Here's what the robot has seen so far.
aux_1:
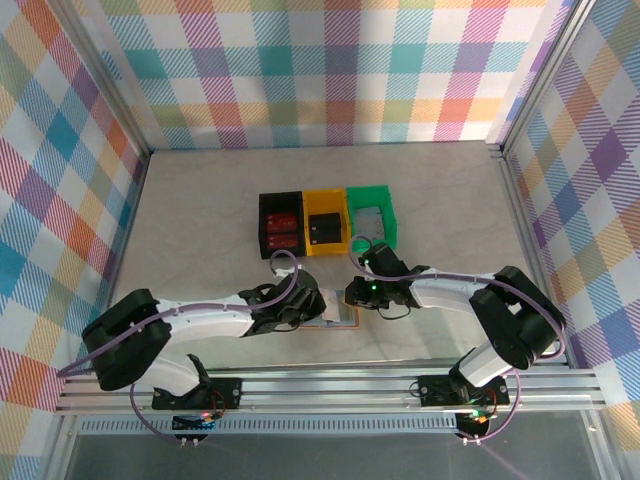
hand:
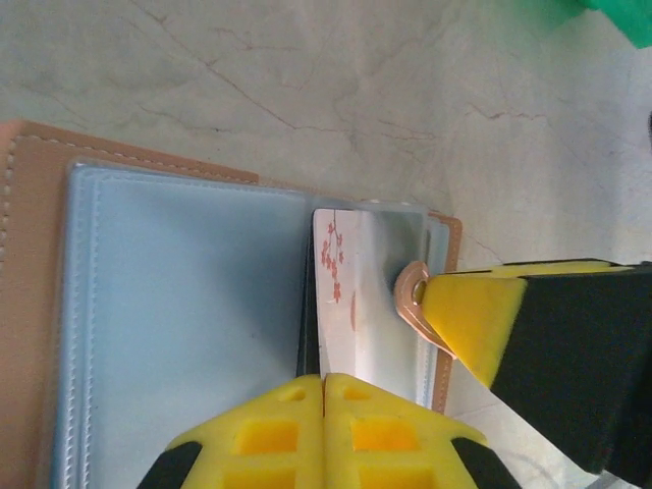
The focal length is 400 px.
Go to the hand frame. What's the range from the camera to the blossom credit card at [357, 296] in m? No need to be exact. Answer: ~0.13 m
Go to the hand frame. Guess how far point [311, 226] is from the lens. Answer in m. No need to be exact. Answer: ~0.13 m
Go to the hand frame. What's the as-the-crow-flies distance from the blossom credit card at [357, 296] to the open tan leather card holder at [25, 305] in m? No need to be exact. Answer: ~0.09 m
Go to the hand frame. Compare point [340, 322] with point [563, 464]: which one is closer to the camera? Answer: point [340, 322]
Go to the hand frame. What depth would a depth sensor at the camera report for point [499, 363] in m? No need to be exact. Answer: ~0.12 m
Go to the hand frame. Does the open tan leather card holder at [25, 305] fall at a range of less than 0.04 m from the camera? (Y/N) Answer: N
